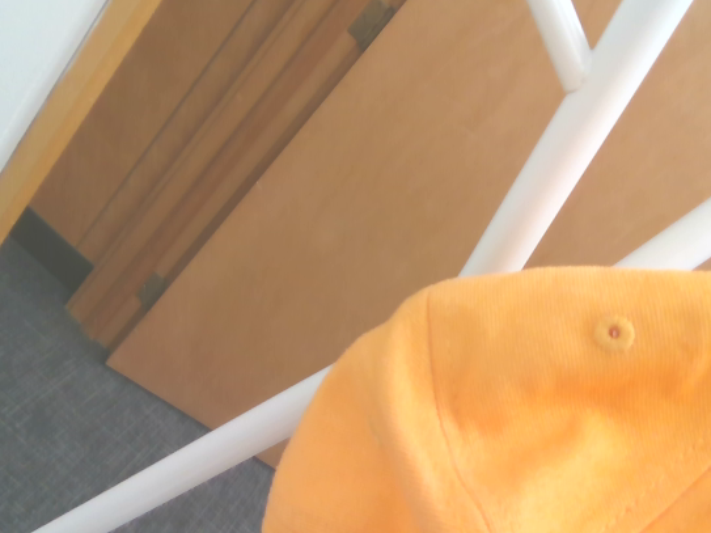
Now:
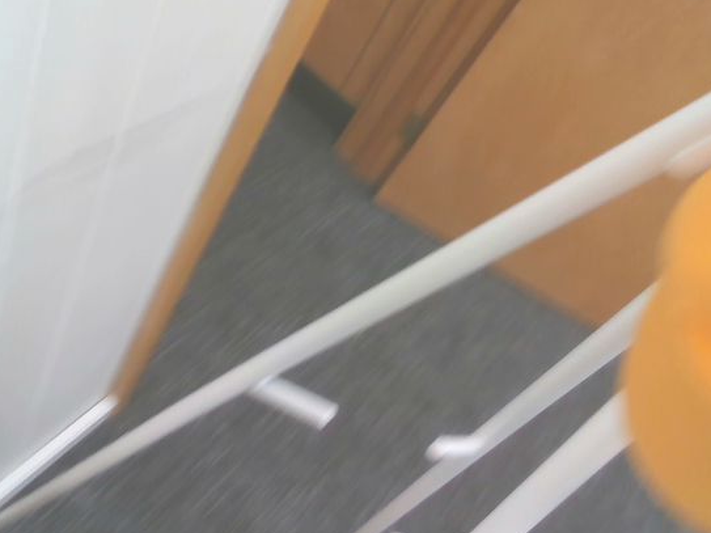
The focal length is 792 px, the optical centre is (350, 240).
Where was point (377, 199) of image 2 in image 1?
[110, 363]
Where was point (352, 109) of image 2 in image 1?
[90, 265]
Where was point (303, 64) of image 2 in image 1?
[38, 218]
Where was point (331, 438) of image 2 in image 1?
out of view
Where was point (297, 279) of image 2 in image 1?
[6, 454]
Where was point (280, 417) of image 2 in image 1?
out of view
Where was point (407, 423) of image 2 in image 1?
out of view
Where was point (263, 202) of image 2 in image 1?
out of view
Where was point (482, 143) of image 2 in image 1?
[222, 311]
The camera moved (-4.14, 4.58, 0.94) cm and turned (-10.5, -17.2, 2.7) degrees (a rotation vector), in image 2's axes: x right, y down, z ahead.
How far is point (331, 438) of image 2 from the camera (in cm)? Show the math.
In image 1: out of view, so can't triangulate
Estimated depth ≈ 165.2 cm
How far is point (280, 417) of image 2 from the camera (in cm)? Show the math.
In image 1: out of view, so can't triangulate
Estimated depth ≈ 161.5 cm
